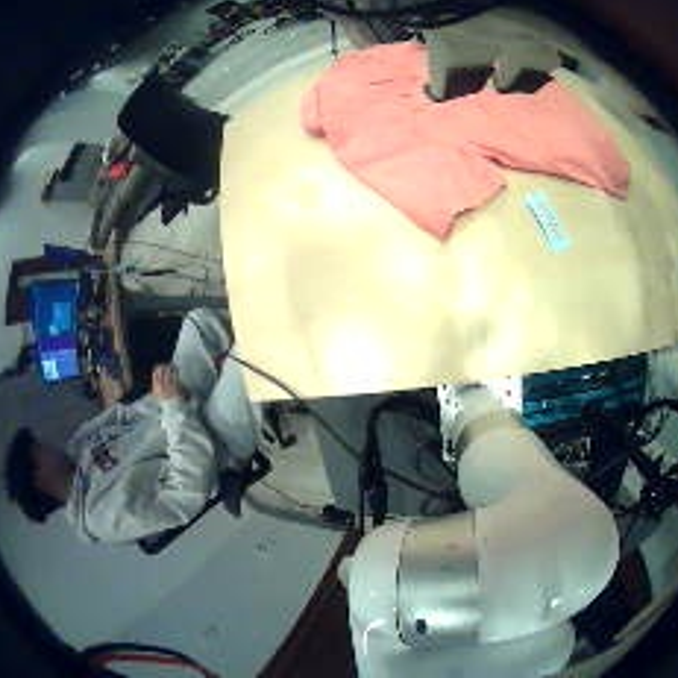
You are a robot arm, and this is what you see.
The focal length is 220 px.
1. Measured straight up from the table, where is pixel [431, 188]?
2.2 cm
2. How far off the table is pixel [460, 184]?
2.1 cm
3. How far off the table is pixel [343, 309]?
0.0 cm
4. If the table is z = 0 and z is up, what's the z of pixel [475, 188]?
2.0 cm
